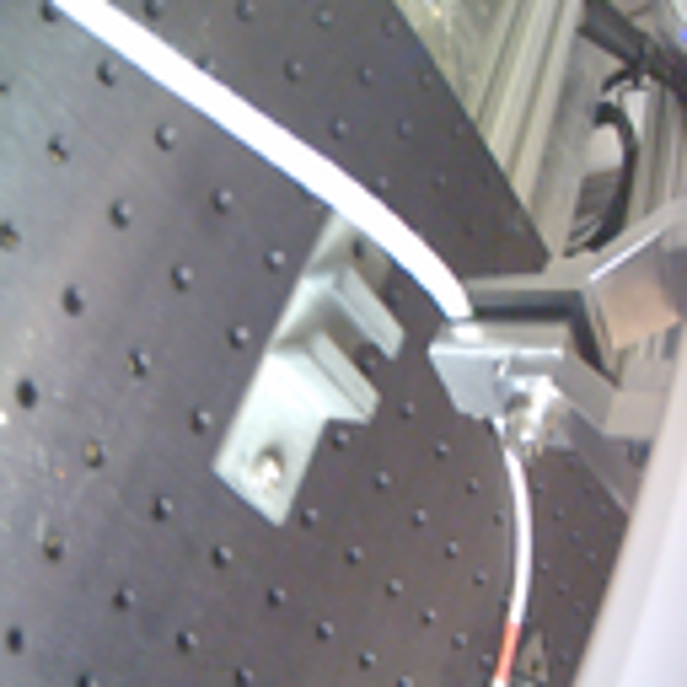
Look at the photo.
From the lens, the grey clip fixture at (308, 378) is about 183mm away.
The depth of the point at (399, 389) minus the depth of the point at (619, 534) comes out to -115mm.
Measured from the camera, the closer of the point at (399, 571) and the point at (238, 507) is the point at (238, 507).
